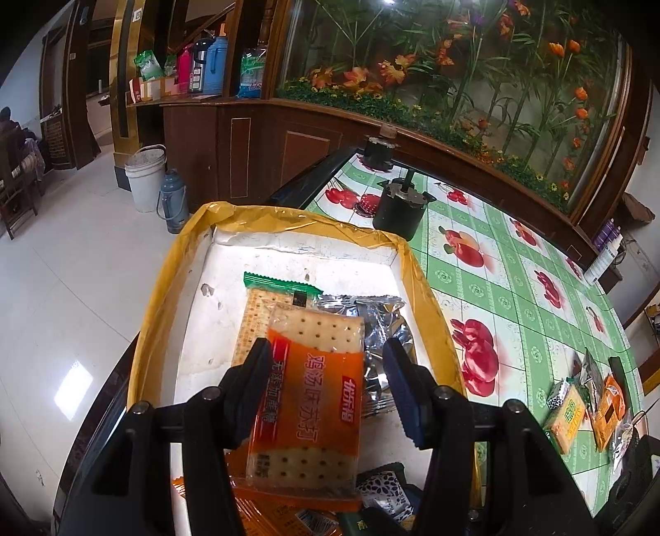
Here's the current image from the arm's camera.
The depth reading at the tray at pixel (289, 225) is 215 millimeters.
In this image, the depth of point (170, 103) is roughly 931 millimeters.
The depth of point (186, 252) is 158 millimeters.
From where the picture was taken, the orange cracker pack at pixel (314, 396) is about 120 millimeters away.
